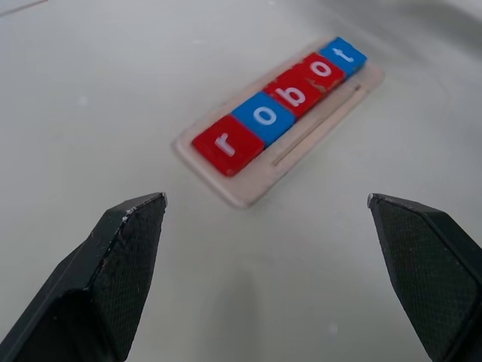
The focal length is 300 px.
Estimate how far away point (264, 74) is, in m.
0.207
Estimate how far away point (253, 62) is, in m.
0.209
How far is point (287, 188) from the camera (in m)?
0.159
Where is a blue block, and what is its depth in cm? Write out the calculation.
Position in the image: (266, 118)
Opposite edges: (247, 100), (283, 133)
Apparent size = √((283 - 247)² + (133 - 100)²) = 49 px
Actual size ≈ 3.1 cm
Distance = focal length × actual size / apparent size = 300 × 3.1 / 49 = 19.0 cm
